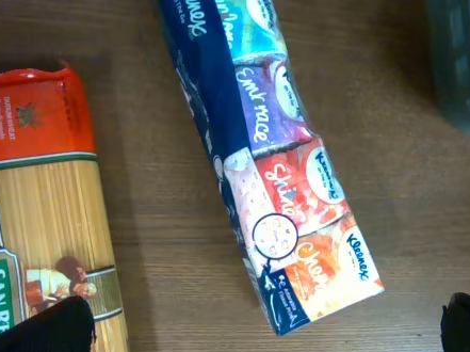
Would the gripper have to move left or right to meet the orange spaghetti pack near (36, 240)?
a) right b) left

b) left

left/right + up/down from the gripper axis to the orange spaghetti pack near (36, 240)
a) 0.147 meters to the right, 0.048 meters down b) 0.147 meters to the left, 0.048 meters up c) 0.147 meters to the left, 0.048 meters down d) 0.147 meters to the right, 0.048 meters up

c) 0.147 meters to the left, 0.048 meters down

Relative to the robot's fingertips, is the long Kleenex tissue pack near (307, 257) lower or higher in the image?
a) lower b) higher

b) higher

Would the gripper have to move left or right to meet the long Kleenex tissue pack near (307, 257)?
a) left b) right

b) right

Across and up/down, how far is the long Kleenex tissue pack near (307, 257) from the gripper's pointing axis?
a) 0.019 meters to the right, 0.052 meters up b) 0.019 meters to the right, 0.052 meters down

b) 0.019 meters to the right, 0.052 meters down

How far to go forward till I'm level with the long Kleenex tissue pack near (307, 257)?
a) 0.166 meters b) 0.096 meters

b) 0.096 meters

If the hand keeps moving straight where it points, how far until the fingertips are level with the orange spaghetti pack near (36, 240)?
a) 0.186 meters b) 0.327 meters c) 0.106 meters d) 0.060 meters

c) 0.106 meters

